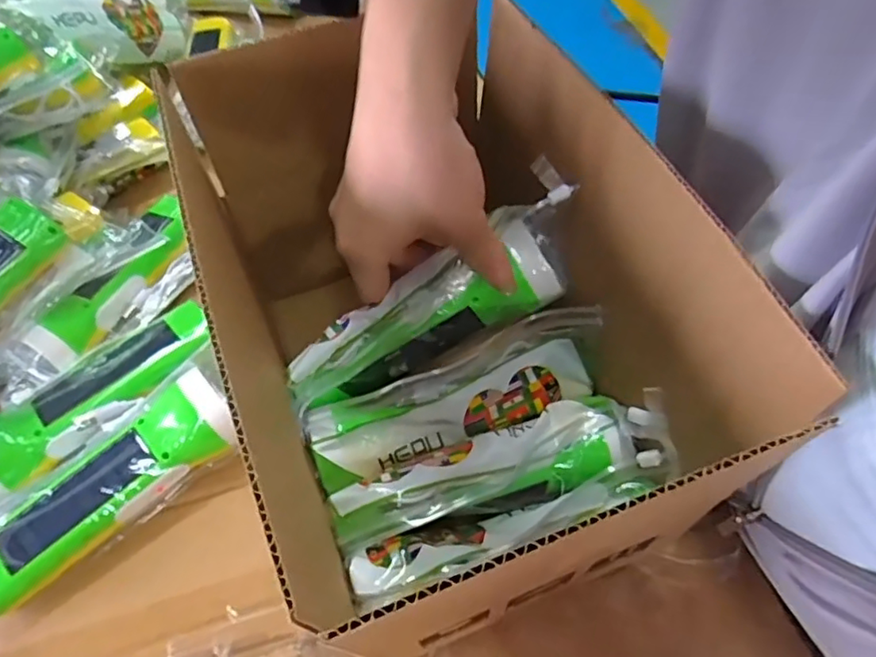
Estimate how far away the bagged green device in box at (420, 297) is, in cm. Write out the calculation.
Endpoints: (288, 374), (557, 243)
Real span ≈ 17.1 cm
Span in pixels = √((557 − 288)² + (374 − 243)²) = 299 px
Focal length ≈ 600 px
Distance = focal length × real span / span in pixels = 600 × 17.1 / 299 = 34.3 cm
